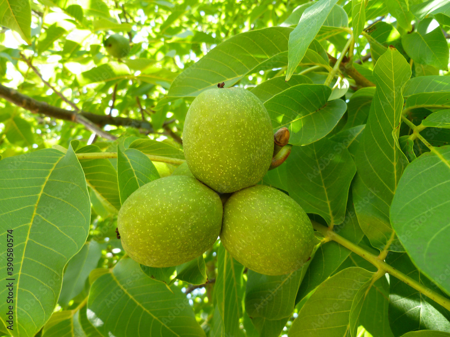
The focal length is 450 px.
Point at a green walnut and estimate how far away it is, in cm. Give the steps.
Pixel: (227, 139)
Edge pixels: (222, 88), (233, 191)
Size in the image = √((233 - 222)² + (191 - 88)²) = 104 px
Actual size ≈ 5.0 cm
Distance from the camera = focal length × actual size / size in the image = 450 × 5.0 / 104 = 21.6 cm
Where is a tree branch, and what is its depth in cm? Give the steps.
Pixel: (71, 104)
Edge pixels: (20, 55), (114, 139)
Size in the image = √((114 - 20)² + (139 - 55)²) = 126 px
Actual size ≈ 12.4 cm
Distance from the camera = focal length × actual size / size in the image = 450 × 12.4 / 126 = 44.3 cm
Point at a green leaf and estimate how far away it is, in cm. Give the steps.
Pixel: (381, 150)
Edge pixels: (372, 245), (392, 49)
Size in the image = √((392 - 372)² + (245 - 49)²) = 197 px
Actual size ≈ 9.8 cm
Distance from the camera = focal length × actual size / size in the image = 450 × 9.8 / 197 = 22.4 cm
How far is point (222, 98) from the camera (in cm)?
22.0
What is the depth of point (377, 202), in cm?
22.8
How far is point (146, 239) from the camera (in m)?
0.207
